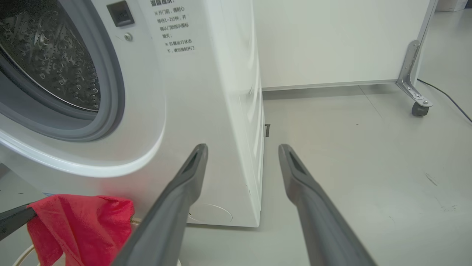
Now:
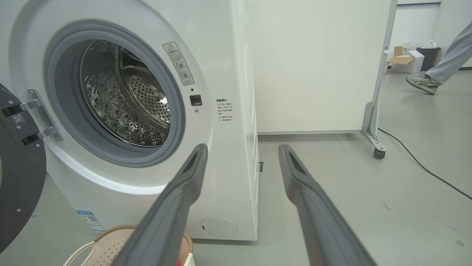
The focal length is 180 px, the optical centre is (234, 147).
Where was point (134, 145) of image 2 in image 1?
[83, 111]
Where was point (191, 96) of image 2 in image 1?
[110, 7]
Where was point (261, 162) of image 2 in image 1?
[267, 125]
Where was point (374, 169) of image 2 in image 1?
[412, 130]
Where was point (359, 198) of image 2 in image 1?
[393, 169]
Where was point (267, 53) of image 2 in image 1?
out of view
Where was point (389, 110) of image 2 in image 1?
[429, 54]
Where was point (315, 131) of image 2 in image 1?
[336, 83]
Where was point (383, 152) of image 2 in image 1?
[426, 108]
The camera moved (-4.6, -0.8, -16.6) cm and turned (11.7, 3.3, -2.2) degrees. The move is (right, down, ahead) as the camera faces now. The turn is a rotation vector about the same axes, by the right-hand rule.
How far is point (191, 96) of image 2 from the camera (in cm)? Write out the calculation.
Match in image 1: (110, 7)
Lens distortion: small
Without the rotation = (110, 7) rotated by (-11.7, -3.3, 2.2) degrees = (116, 50)
Shift in x = 116 - 191 = -75 px
Pixels from centre = 116 - 234 = -118 px
Depth = (focal length × move right - pixels from centre × move ahead) / shift = (180 × (-4.6) - (-118) × (-16.6)) / (-75) = (-828 - 1958.8) / (-75) = -2786.8 / (-75) = 37.2 cm
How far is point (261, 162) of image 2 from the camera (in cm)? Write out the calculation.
Match in image 1: (267, 125)
Lens distortion: small
Without the rotation = (267, 125) rotated by (-11.7, -3.3, 2.2) degrees = (256, 163)
Shift in x = 256 - 261 = -5 px, too small to triangulate
Depth ≈ 96.8 cm
